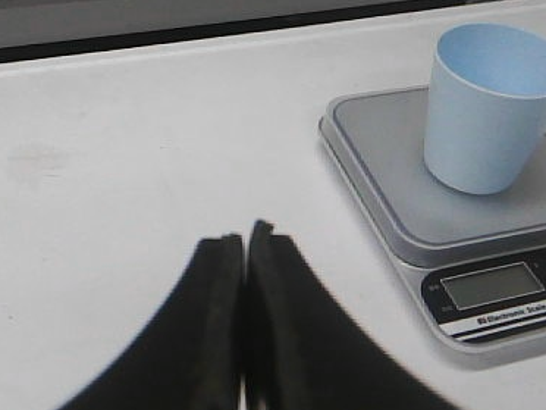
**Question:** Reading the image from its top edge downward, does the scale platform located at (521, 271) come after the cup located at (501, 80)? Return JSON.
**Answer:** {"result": "yes"}

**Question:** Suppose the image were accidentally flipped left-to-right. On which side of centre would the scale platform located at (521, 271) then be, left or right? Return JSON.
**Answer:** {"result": "left"}

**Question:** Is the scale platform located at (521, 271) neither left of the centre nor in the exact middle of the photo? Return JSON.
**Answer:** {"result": "yes"}

